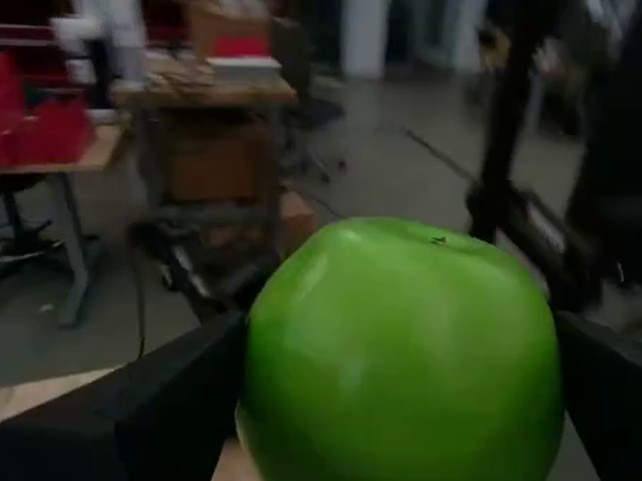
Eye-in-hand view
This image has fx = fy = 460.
Lateral offset, tool tip to the green apple near (403, 408)?

Left 0.003 metres.

